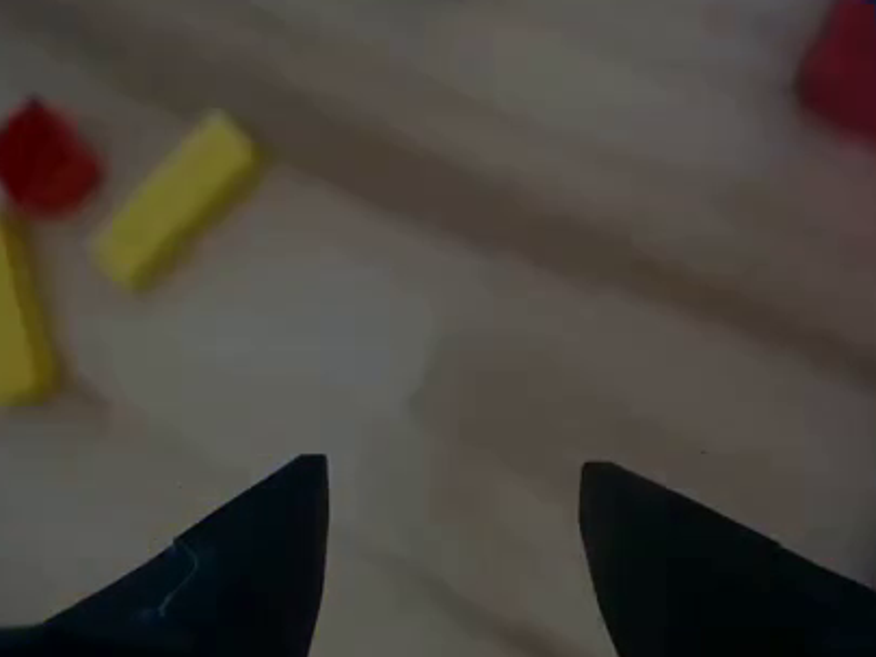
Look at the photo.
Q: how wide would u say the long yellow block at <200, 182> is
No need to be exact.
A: Approx. 3 cm
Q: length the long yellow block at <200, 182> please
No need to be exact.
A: Approx. 7 cm
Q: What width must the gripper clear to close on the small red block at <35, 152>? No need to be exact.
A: Approx. 3 cm
